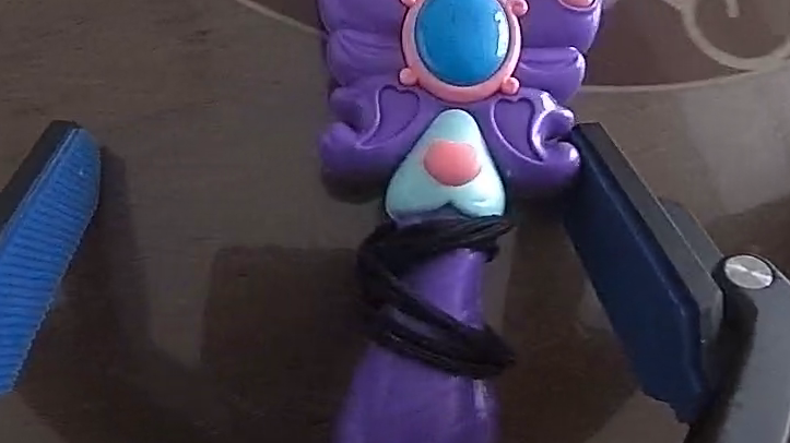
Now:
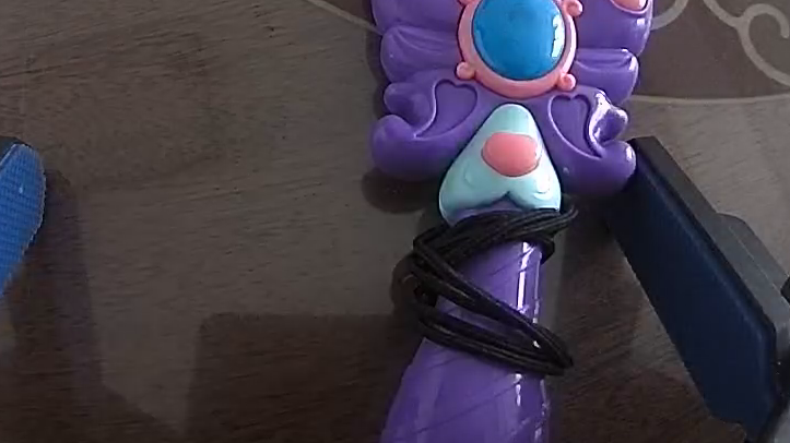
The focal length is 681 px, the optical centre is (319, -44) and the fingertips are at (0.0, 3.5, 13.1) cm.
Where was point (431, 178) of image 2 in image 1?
[378, 180]
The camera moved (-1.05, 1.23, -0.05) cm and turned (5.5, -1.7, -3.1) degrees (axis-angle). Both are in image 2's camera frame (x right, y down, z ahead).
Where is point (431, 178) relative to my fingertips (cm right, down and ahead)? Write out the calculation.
Match in image 1: (378, 180)
Lens distortion: small
Corrected for the turn = (378, 180) rotated by (-5.5, 1.7, 3.1) degrees = (387, 259)
Disparity in y = 259 - 178 = 81 px
Pixels from centre = 259 - (-44) = 303 px
Depth = (focal length * move down - pixels from centre * move ahead) / disparity = (681 * 1.23 - 303 * (-0.05)) / 81 = (837.63 - (-15.15)) / 81 = 852.78 / 81 = 10.5 cm
Right of the camera: about 1.8 cm
Down from the camera: about 3.6 cm
Offset = (right, down, depth) - fingertips = (1.8, 3.6, 10.5) - (0.0, 3.5, 13.1) = (1.8, 0.1, -2.6) cm
Would closing now pinch that exact spot? maybe
